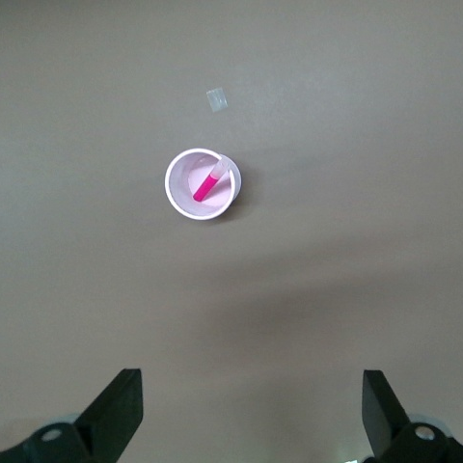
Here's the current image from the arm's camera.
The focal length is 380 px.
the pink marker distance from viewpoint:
47.2 cm
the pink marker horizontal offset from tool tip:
6.3 cm to the left
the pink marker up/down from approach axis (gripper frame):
11.9 cm up
